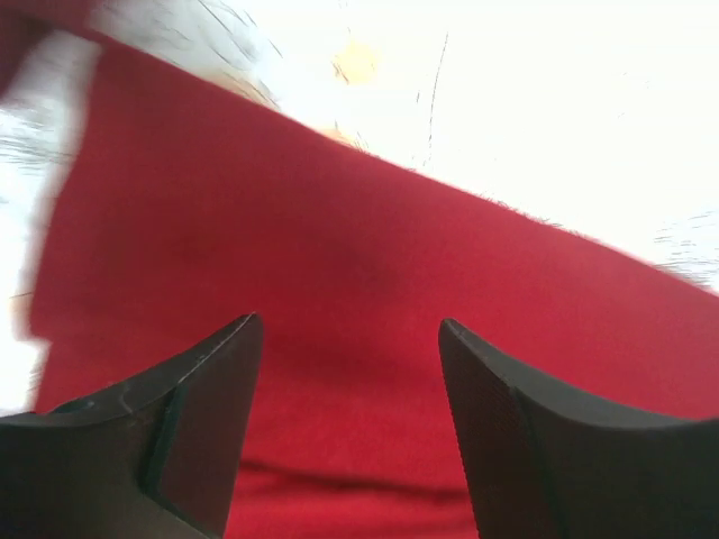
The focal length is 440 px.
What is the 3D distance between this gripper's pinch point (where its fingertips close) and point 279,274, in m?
0.038

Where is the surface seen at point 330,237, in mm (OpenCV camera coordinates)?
(-8, -14, 167)

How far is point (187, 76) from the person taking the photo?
14.5 cm

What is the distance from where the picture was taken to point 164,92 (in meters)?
0.145

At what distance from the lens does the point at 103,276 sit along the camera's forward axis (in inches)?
6.39

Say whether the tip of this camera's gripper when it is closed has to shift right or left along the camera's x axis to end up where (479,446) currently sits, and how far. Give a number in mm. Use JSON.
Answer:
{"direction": "right", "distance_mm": 31}

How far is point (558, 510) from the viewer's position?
6.6 cm

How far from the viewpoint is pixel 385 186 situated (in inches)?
6.43

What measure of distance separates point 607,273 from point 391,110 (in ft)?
0.374

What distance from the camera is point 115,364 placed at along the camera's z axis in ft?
0.571

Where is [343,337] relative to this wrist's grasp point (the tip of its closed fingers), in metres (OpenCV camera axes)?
(-0.002, 0.008, 0.031)

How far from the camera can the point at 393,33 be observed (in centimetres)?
14.7

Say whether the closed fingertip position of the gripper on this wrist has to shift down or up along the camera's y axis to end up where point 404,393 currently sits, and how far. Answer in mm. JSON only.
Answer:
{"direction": "down", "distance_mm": 34}

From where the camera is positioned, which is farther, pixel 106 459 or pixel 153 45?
pixel 153 45

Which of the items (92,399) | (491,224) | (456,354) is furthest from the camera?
(491,224)

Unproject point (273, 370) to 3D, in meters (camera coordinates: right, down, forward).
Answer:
(-0.032, 0.040, 0.181)

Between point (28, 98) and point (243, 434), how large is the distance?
0.418 feet

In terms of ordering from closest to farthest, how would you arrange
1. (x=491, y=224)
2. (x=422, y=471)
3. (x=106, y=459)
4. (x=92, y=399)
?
(x=106, y=459), (x=92, y=399), (x=491, y=224), (x=422, y=471)

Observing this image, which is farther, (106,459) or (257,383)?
(257,383)

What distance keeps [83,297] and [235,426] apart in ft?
0.287

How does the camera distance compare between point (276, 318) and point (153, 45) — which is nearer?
point (153, 45)

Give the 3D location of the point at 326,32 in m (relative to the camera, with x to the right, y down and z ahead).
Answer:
(-0.008, -0.080, 0.145)

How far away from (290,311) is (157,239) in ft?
0.183

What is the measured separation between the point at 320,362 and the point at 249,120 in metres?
0.097

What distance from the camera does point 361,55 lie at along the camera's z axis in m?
0.148

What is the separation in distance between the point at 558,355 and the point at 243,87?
16.9 centimetres

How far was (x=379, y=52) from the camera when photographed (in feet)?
0.486
